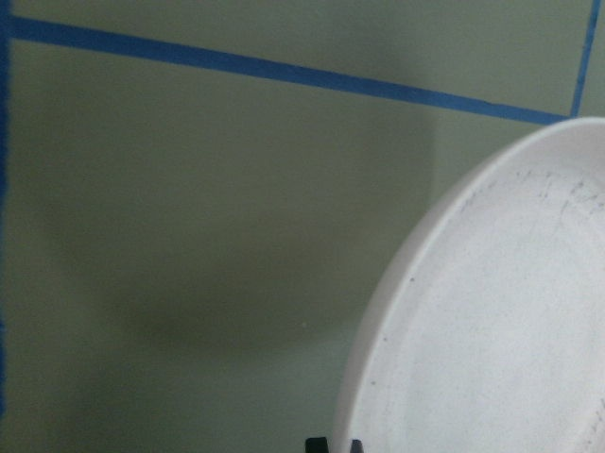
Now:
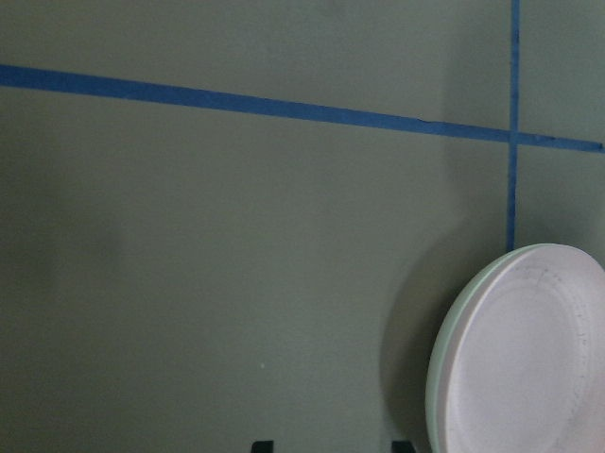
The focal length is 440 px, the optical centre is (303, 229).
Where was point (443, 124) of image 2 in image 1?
[507, 107]
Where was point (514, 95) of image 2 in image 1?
[581, 81]
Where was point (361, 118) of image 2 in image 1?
[430, 97]
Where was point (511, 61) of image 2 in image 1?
[584, 45]
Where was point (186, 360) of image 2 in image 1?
[247, 316]
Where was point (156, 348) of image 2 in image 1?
[222, 304]
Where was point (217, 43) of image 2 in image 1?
[302, 15]
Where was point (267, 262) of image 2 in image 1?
[327, 233]
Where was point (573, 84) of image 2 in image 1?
out of view
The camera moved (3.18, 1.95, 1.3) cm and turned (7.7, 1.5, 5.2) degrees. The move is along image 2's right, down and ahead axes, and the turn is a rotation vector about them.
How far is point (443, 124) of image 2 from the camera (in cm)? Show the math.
Match in image 1: (507, 107)
Lens distortion: small
With the camera's turn undone = (507, 107) rotated by (-7.7, -1.5, -5.2) degrees = (479, 153)
Disparity in x = 479 - 443 = 36 px
Pixels from centre = 479 - 303 = 176 px
Depth = (focal length * move right - pixels from centre * move ahead) / disparity = (440 * 3.18 - 176 * 1.3) / 36 = (1399.2 - 228.8) / 36 = 1170.4 / 36 = 32.5 cm
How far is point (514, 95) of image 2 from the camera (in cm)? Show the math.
Match in image 1: (581, 81)
Lens distortion: small
With the camera's turn undone = (581, 81) rotated by (-7.7, -1.5, -5.2) degrees = (544, 124)
Disparity in x = 544 - 514 = 30 px
Pixels from centre = 544 - 303 = 241 px
Depth = (focal length * move right - pixels from centre * move ahead) / disparity = (440 * 3.18 - 241 * 1.3) / 30 = (1399.2 - 313.3) / 30 = 1085.9 / 30 = 36.2 cm
